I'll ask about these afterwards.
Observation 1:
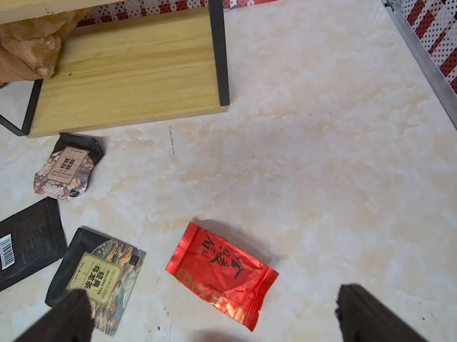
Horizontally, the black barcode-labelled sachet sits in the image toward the left.
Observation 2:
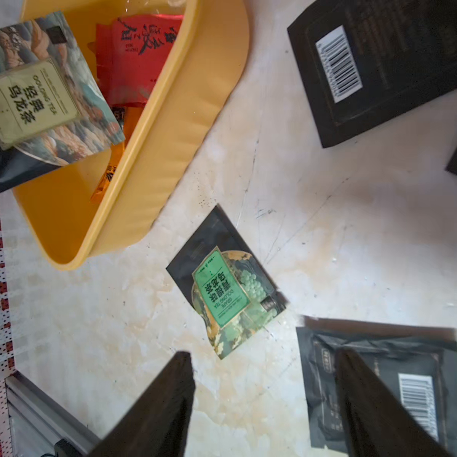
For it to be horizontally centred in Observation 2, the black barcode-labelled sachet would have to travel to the left.
